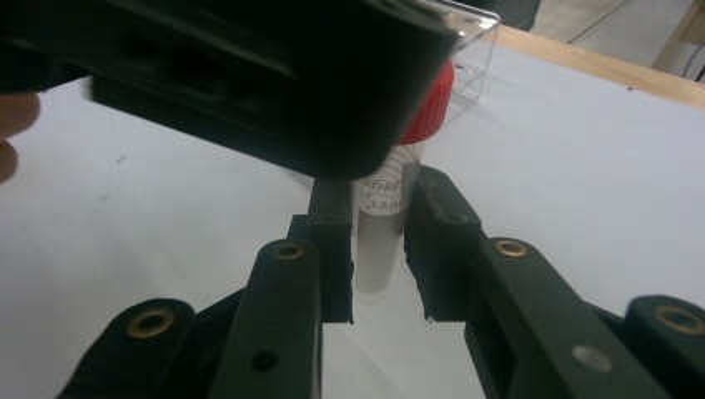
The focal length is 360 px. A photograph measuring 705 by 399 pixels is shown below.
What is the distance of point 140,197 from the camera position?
9.86 inches

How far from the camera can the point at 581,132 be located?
0.288 meters

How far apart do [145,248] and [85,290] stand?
3.7 cm

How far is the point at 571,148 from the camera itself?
27.5 centimetres

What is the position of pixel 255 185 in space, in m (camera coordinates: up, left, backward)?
(0.010, 0.069, -0.256)

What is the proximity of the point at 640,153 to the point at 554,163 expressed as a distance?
0.227 feet

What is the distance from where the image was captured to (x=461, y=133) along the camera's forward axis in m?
0.289

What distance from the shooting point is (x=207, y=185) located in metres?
0.256

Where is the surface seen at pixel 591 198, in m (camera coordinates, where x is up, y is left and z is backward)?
(0.000, -0.160, -0.241)

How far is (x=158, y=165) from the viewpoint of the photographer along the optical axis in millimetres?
272

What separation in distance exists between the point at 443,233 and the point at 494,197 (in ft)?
0.605

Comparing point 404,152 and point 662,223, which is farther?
point 662,223

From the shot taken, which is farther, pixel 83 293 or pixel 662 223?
pixel 662 223

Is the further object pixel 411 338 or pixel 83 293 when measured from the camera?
pixel 83 293

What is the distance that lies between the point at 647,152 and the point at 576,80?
0.341 ft

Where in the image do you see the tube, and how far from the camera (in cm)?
(378, 241), 9.7 cm

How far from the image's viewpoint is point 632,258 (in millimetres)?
209

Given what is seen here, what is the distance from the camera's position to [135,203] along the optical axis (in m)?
0.247
